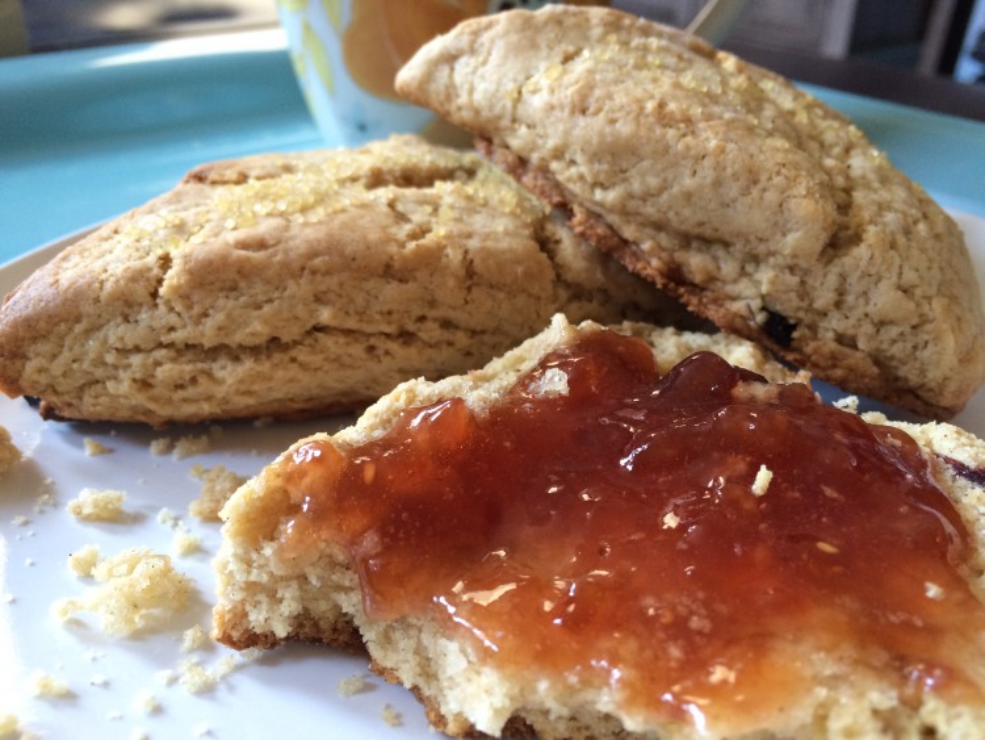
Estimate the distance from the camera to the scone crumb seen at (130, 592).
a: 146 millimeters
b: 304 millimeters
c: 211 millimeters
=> a
